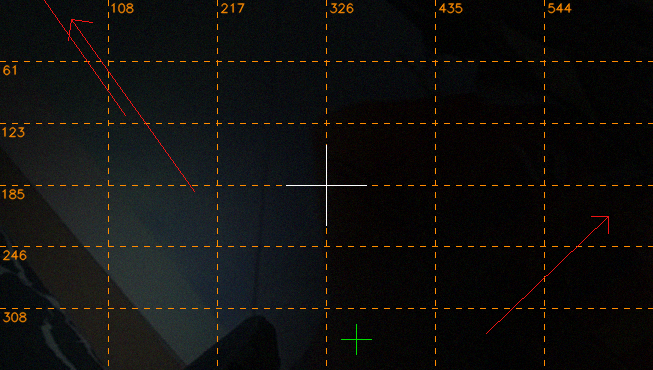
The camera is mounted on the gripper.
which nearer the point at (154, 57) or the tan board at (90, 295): The point at (154, 57)
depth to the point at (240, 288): 162 mm
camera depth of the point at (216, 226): 155 mm
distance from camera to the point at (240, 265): 159 mm
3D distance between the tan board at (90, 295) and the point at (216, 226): 47 mm
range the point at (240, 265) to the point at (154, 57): 46 mm
